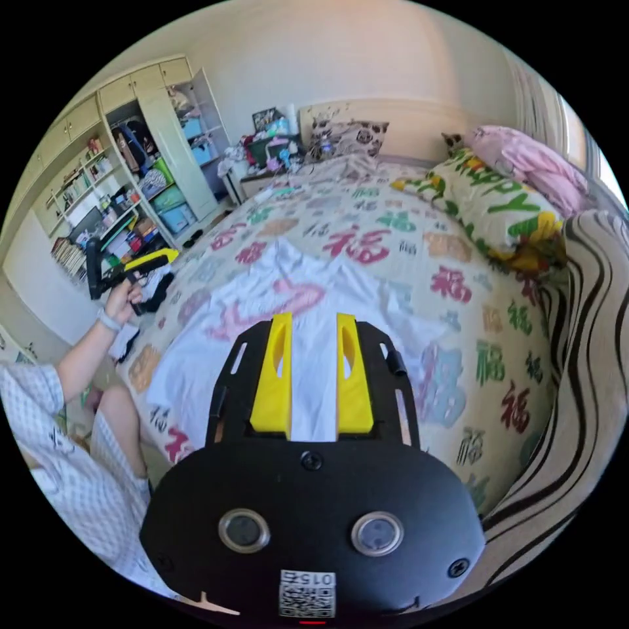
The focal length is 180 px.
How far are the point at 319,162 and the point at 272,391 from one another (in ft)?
5.251

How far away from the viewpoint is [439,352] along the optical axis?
1.028 ft

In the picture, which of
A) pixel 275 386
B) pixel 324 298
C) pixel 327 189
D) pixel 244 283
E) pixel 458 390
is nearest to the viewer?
pixel 275 386

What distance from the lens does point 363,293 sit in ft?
1.383

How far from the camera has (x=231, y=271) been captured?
585 millimetres

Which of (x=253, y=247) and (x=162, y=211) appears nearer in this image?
(x=253, y=247)

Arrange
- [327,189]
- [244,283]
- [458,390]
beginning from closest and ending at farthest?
1. [458,390]
2. [244,283]
3. [327,189]

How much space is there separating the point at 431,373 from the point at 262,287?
45.1cm

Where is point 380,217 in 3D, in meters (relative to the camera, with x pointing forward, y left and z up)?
(0.605, -0.254, 0.378)

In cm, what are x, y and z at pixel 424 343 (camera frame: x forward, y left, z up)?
(33.0, -22.4, -5.0)

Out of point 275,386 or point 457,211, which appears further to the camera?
point 457,211

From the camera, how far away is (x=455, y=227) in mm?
522

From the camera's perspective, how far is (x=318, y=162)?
3.657ft

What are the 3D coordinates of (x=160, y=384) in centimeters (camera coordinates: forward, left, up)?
(39.1, 42.3, -18.4)

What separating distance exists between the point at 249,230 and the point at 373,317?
0.655 meters

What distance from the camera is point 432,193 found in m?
0.628

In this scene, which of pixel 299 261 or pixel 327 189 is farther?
pixel 327 189

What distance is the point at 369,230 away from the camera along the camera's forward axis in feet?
1.852

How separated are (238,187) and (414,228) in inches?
71.95

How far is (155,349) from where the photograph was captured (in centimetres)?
47.1

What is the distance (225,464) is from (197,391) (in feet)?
1.381

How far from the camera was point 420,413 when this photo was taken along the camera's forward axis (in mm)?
263

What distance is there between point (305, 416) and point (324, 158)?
158.6 cm
